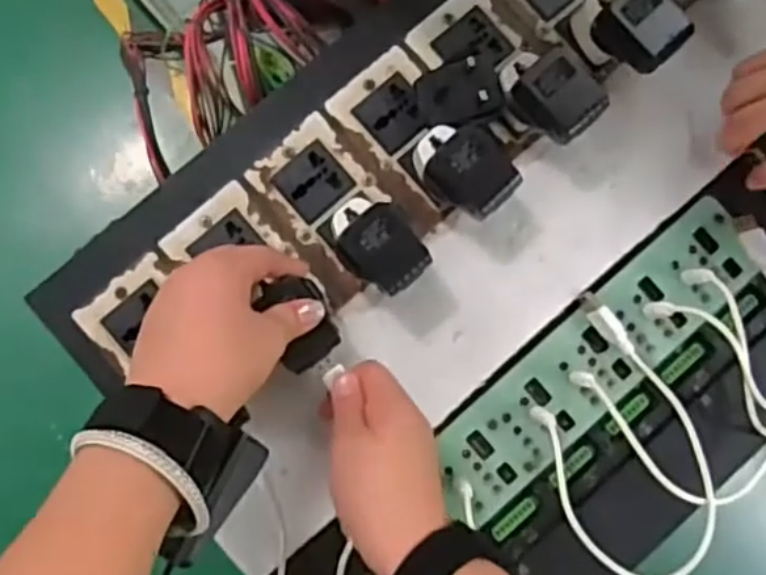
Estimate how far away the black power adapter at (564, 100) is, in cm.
48.0
